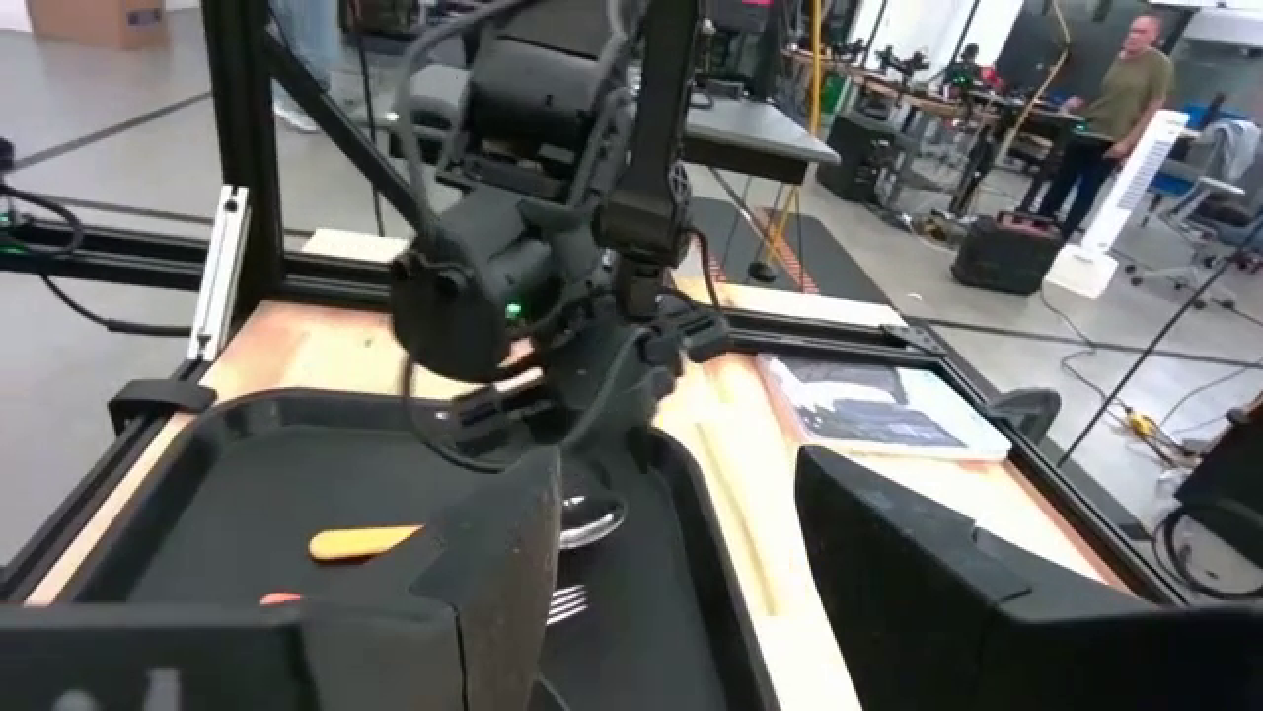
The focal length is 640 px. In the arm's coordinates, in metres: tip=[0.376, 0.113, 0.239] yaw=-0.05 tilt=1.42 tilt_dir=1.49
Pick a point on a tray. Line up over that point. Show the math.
Tray: at (297, 463)
Where the gripper would land: below the image
Gap right in the image ≈ -0.193 m
Gap up in the image ≈ 0.260 m
Image right, in the arm's axes = (cos(yaw), sin(yaw)) = (cos(-0.05), sin(-0.05)) = (0.999, -0.050)
Image up, in the arm's axes = (-sin(yaw), cos(yaw)) = (0.050, 0.999)
Move = gap right × image right + gap up × image up = -0.193 × (0.999, -0.050) + 0.260 × (0.050, 0.999) = (-0.180, 0.269) m
Goal = tip + move = (0.376, 0.113) + (-0.180, 0.269) = (0.196, 0.382) m
Distance to move = √((-0.180)² + 0.269²) = 0.324 m
Lined up before moving (within 0.02 m)? 0.324 ≥ 0.02, so no
